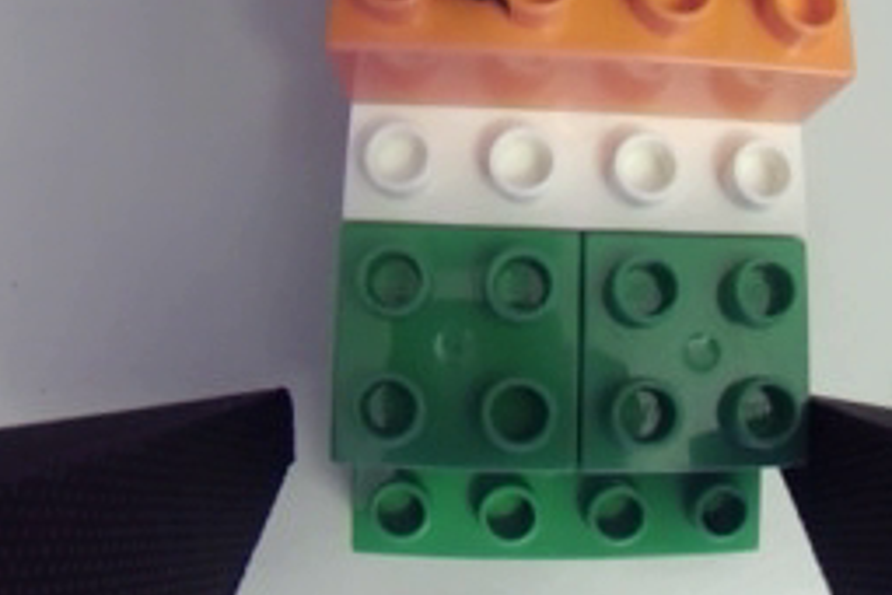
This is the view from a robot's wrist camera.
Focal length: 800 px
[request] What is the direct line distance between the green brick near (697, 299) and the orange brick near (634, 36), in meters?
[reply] Around 0.035 m.
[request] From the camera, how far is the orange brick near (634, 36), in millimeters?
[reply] Around 89 mm.
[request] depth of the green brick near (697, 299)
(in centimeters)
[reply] Around 10.1 cm.
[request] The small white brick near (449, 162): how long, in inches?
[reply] Around 2.4 in.
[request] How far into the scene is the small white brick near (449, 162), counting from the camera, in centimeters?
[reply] Around 10.2 cm.
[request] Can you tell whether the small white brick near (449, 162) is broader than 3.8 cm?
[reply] No.
